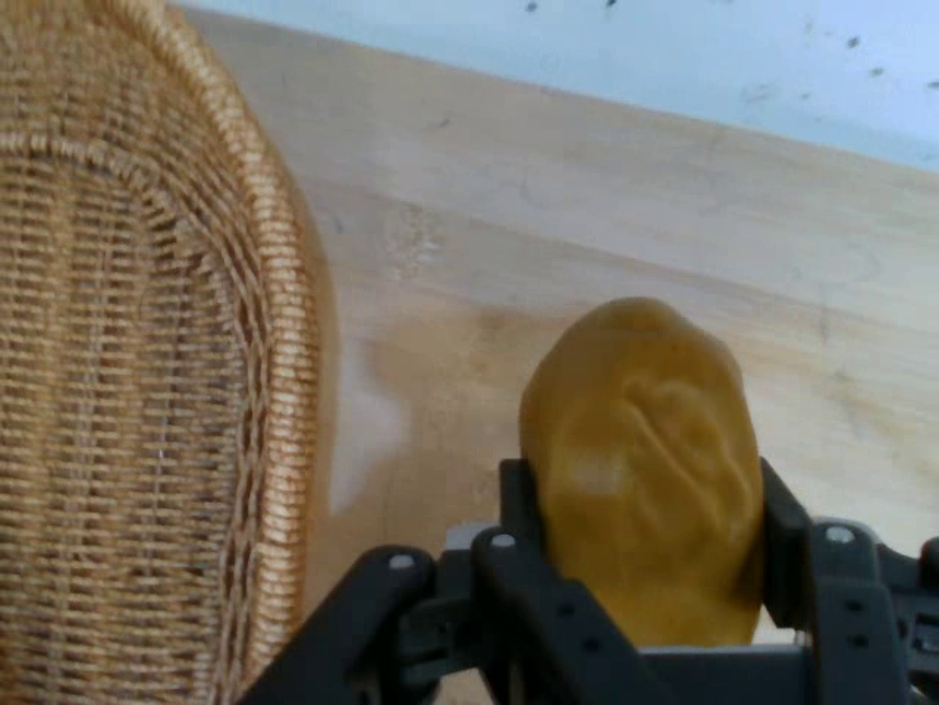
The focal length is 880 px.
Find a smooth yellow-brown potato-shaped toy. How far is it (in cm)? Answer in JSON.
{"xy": [644, 470], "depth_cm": 15.1}
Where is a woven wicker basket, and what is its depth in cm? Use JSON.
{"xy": [163, 369], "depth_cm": 28.3}
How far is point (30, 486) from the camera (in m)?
0.285
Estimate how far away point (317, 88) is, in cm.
29.1
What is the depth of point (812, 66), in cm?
27.9
